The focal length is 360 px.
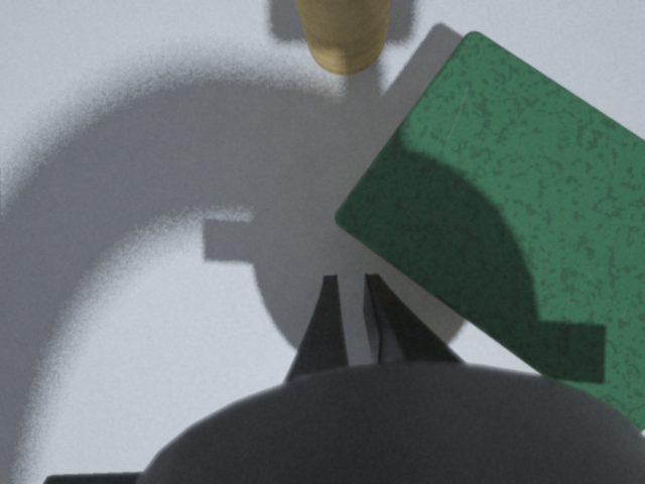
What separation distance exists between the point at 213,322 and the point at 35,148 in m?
0.098

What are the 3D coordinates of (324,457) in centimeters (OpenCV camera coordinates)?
(0.0, 1.8, 3.0)

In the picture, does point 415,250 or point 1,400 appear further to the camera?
point 1,400

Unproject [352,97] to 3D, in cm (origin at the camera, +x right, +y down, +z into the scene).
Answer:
(1.0, -5.1, 12.5)

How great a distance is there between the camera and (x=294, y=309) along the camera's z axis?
0.129 metres

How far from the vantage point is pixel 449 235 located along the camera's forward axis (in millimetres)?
90

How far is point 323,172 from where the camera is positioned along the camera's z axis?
0.127 metres

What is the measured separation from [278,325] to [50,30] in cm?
14.3

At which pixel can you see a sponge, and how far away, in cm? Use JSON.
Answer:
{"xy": [518, 219], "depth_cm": 8.8}

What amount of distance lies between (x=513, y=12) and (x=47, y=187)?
181mm

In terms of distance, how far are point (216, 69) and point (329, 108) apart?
4.4cm

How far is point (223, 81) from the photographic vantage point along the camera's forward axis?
130 mm

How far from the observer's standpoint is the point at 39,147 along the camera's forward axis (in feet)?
0.455

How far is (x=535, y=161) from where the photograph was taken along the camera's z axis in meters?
0.087

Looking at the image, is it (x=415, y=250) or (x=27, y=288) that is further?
(x=27, y=288)

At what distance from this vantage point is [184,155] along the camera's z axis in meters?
0.132

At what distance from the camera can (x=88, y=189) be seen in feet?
0.449

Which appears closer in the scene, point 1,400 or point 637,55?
point 637,55
